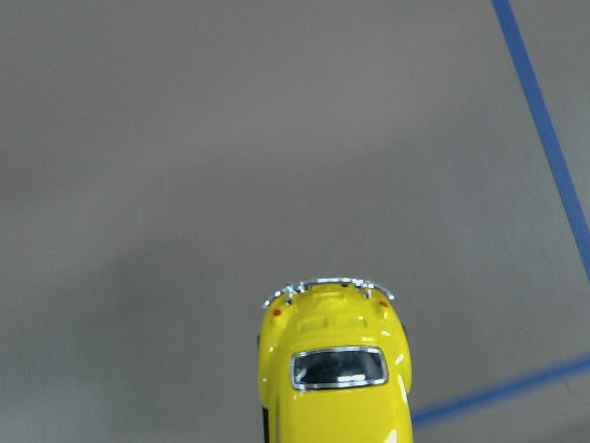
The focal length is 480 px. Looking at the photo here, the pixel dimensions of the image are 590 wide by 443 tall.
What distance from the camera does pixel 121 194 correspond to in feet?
1.031

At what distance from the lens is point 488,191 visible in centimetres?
31.7

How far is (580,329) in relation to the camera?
0.320m

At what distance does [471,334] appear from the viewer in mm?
319

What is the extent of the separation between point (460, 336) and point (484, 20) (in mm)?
208

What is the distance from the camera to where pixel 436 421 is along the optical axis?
1.051ft

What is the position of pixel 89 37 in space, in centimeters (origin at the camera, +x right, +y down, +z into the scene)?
(-13.2, -11.9, 31.2)

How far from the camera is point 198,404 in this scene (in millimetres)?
319

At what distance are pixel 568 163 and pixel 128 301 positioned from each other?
303mm

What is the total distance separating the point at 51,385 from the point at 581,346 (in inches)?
13.86

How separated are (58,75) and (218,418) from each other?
0.246 meters

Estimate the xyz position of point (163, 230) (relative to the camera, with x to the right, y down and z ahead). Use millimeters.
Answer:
(-85, 6, 315)

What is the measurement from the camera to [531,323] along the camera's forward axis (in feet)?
1.047

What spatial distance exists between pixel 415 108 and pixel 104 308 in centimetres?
24.2

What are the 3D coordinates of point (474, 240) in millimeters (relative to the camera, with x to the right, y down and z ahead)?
(119, 12, 318)

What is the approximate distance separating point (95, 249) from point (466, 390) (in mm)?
261

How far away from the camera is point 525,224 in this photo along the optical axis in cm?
31.8

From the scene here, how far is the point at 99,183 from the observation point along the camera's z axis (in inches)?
12.36
